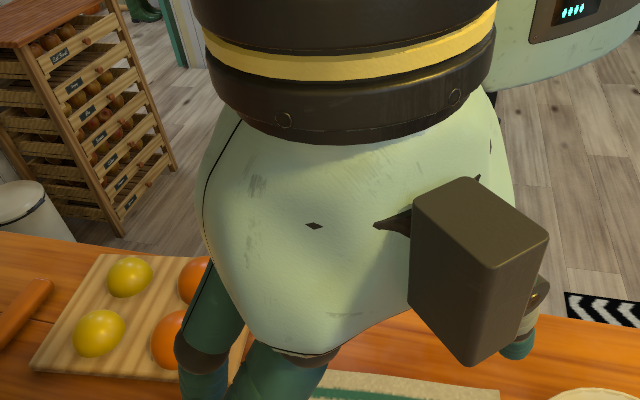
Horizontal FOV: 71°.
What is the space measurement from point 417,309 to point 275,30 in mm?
65

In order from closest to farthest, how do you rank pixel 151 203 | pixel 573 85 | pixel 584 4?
pixel 584 4 < pixel 151 203 < pixel 573 85

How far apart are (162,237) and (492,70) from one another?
1774mm

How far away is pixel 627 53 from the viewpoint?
2.92 metres

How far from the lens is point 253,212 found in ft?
0.30

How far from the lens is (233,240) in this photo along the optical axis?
0.10 metres

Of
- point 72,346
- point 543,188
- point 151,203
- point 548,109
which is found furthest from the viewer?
point 548,109

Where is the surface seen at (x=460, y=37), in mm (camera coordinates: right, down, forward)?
(23, -26, 74)

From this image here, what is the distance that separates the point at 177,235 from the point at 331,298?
2.02 meters

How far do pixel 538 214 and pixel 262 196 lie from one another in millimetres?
2043

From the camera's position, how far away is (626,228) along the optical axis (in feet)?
5.92

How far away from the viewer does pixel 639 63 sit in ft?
9.22

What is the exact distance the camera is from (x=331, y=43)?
6.7cm

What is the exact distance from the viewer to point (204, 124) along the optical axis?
2.72 m

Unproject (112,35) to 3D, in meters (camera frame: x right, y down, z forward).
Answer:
(-1.855, -1.471, 4.046)

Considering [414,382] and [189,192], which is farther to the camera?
[189,192]

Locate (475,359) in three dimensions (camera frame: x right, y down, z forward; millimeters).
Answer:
(31, 31, 89)

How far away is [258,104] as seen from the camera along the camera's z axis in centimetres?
8.0

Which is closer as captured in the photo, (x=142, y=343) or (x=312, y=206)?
(x=312, y=206)

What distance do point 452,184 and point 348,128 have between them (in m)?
0.03

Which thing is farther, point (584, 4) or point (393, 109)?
point (584, 4)

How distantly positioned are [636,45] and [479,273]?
3.73m

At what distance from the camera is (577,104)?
252.0 cm
